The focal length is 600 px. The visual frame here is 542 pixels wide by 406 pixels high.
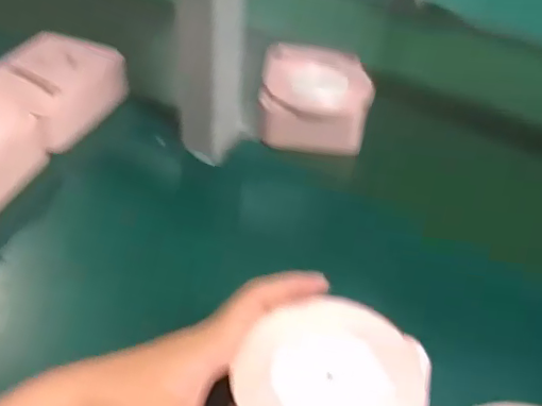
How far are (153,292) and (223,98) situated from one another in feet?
0.65

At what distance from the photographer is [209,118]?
50.9 cm

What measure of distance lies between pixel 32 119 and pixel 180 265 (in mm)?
186

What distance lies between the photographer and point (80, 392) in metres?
0.28

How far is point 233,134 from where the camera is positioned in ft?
1.73

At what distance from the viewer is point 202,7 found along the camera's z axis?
0.45 metres

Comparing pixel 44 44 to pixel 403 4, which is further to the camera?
pixel 403 4

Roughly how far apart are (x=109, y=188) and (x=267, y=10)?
58.8 cm

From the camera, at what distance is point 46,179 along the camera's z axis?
0.52 meters

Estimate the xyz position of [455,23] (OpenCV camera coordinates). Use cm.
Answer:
(24.7, -24.0, 81.8)

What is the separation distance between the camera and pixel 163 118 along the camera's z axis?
57.1 cm

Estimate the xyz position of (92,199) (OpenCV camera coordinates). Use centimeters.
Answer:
(-15.7, -0.3, 52.6)

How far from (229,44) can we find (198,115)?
0.221ft

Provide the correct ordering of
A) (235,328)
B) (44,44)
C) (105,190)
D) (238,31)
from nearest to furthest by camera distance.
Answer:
(235,328) → (238,31) → (105,190) → (44,44)

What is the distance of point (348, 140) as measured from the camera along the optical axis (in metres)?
0.57

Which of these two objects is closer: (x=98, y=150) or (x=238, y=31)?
(x=238, y=31)

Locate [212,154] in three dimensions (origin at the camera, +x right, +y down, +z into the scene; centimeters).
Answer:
(-5.2, -4.3, 53.1)

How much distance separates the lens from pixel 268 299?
13.21 inches

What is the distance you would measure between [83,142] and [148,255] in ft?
0.39

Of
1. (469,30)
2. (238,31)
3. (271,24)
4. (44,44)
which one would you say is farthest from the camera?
(271,24)

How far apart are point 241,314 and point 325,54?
1.186 feet

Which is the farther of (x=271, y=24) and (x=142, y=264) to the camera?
(x=271, y=24)

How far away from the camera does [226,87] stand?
1.645ft
